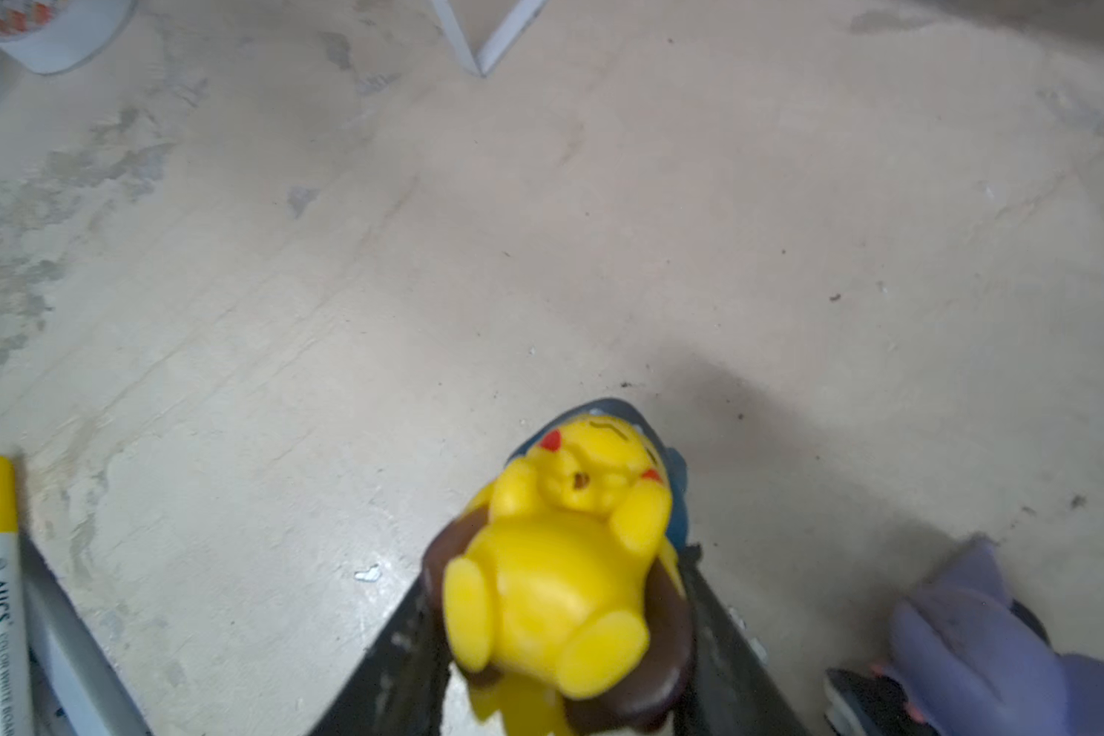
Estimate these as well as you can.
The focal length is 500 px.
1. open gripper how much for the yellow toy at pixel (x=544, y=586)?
Around 2.6 cm, I'd say.
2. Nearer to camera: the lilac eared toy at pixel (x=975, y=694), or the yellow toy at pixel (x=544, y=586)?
The yellow toy.
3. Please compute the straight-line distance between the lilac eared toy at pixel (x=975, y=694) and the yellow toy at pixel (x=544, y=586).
10.7 cm or so.
